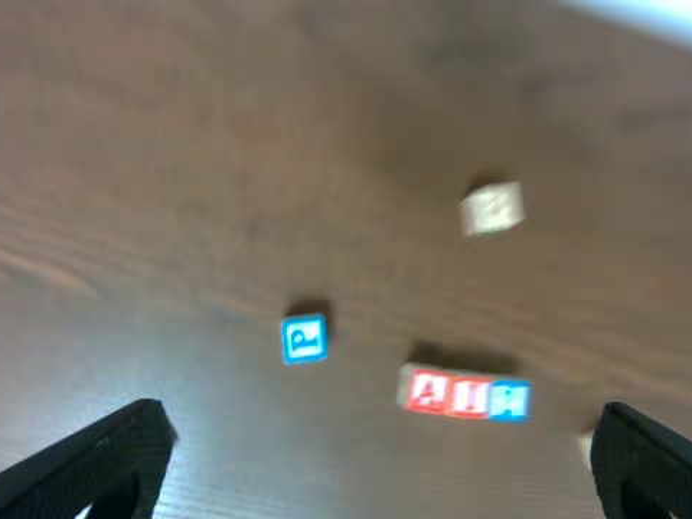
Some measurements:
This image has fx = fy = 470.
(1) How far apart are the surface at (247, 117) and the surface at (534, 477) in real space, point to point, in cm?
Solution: ~37.9 centimetres
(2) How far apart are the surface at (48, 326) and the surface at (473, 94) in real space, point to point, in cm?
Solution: ~37.8 centimetres
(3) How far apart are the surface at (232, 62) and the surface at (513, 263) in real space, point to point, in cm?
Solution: ~28.3 centimetres
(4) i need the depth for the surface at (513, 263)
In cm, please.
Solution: Looks like 39.5 centimetres.
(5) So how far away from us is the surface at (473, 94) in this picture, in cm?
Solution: Estimated at 40.0 centimetres.
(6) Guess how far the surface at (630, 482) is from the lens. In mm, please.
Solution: Estimated at 78 millimetres.
